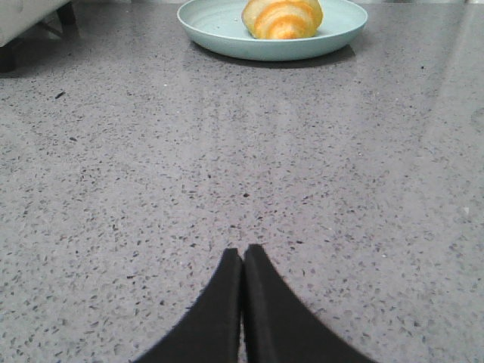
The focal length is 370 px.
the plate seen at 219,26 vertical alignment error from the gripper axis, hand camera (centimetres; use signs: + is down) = -7.9
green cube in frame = no
